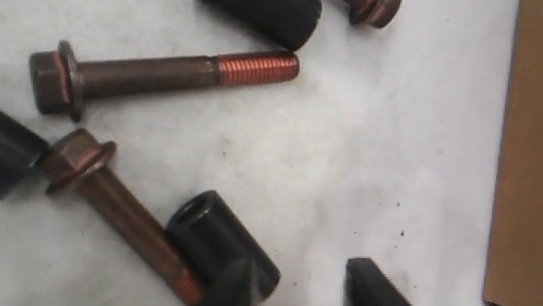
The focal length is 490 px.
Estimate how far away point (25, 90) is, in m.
0.129
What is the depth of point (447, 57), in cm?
19.3
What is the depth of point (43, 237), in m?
0.132
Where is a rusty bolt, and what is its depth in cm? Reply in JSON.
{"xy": [120, 205], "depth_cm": 13.0}
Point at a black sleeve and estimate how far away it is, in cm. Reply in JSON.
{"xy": [220, 242], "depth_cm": 13.8}
